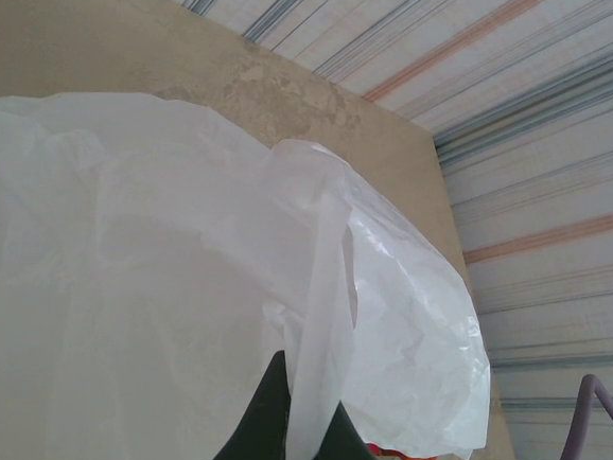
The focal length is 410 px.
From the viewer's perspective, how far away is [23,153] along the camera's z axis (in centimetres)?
28.6

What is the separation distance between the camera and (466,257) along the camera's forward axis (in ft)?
2.95

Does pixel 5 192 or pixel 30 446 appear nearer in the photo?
pixel 30 446

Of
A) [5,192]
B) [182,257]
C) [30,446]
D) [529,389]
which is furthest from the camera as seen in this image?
[529,389]

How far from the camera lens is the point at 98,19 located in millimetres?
380

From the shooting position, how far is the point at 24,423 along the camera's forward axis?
245 mm

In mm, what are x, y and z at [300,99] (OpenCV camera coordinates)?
(-9, -186, 586)

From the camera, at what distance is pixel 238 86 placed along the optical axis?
0.50m

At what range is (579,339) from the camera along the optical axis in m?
0.75

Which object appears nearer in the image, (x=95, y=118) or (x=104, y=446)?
(x=104, y=446)

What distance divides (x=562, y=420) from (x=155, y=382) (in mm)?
768

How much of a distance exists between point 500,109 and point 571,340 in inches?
17.98

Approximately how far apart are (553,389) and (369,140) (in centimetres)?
56.8

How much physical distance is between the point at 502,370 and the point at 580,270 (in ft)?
0.80

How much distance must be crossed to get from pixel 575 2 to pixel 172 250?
0.63 metres

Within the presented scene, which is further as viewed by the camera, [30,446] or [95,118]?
[95,118]

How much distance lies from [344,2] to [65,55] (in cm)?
33.1

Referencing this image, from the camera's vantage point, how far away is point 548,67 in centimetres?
72.7

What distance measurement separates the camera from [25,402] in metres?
0.25

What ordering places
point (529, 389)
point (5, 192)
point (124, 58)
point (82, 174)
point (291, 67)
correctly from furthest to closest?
point (529, 389) > point (291, 67) > point (124, 58) > point (82, 174) > point (5, 192)

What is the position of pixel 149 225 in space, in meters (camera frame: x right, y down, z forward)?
(-0.127, -0.004, 0.328)

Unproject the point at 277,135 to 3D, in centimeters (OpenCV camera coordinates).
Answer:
(-3.8, -12.1, 52.7)

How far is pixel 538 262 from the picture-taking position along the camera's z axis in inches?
31.64
